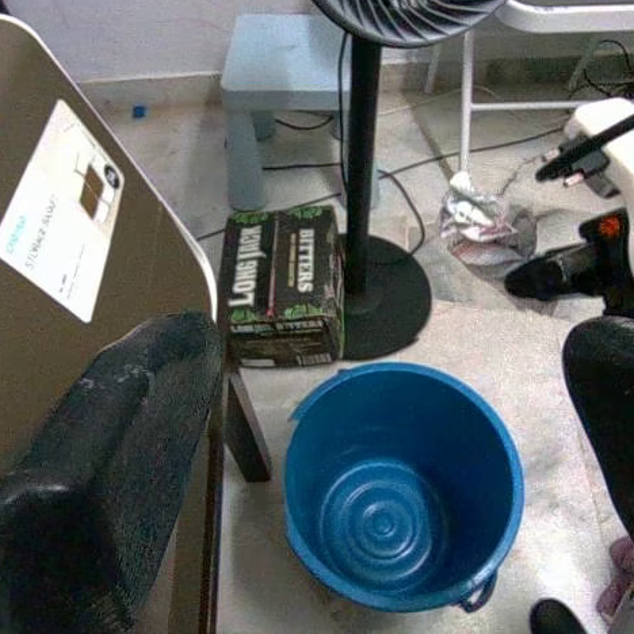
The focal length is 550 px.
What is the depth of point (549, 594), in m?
0.76
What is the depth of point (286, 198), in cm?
116.8
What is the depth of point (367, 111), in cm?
73.1
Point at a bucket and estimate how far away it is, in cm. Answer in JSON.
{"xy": [404, 484], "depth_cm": 82.8}
